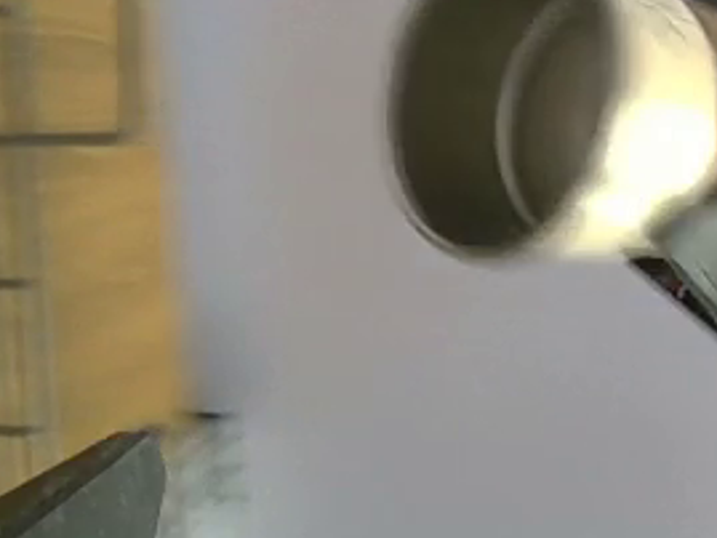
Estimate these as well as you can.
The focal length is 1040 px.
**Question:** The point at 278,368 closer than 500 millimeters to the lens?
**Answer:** No

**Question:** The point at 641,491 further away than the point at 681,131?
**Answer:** Yes

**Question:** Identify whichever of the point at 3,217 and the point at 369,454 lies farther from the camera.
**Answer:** The point at 369,454

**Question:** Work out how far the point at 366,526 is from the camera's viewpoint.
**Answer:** 938 millimeters

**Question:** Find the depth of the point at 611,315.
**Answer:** 835 millimeters

